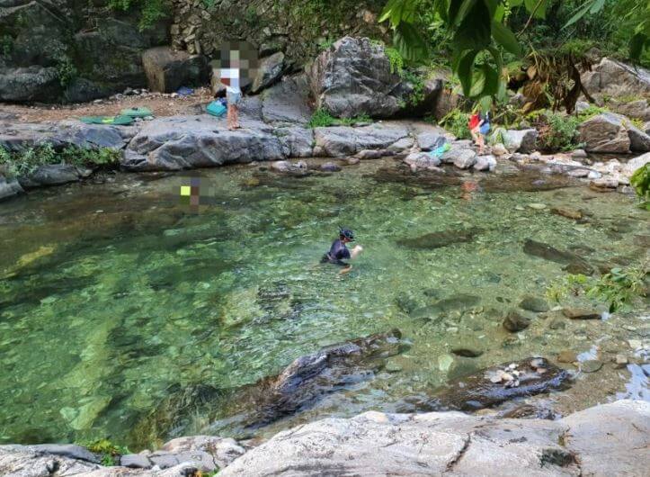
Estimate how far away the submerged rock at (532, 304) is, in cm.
536.7
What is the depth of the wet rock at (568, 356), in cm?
443.8
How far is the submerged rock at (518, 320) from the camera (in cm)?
498.8
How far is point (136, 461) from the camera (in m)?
2.756
